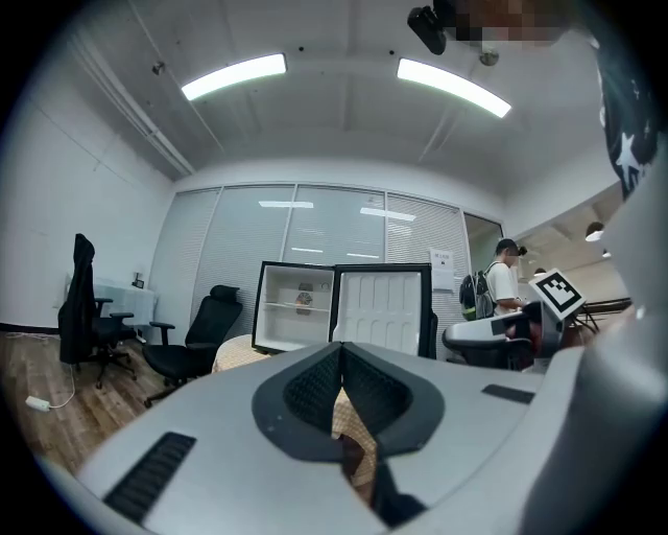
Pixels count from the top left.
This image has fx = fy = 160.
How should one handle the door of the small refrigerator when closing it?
One should hold the door by its edge and swing it shut gently, keeping fingers clear of the gap.
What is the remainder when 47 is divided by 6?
The remainder is 5, because 6 multiplied by 7 equals 42 and 47 minus 42 equals 5.
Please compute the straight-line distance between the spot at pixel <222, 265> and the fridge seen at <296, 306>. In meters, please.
1.35 metres
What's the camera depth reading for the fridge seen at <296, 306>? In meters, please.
0.78 metres
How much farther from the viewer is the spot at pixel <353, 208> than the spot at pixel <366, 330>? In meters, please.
1.13 metres
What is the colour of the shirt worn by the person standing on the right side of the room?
White
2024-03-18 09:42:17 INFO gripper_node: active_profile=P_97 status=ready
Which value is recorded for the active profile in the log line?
P_97
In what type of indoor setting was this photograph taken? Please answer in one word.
Office
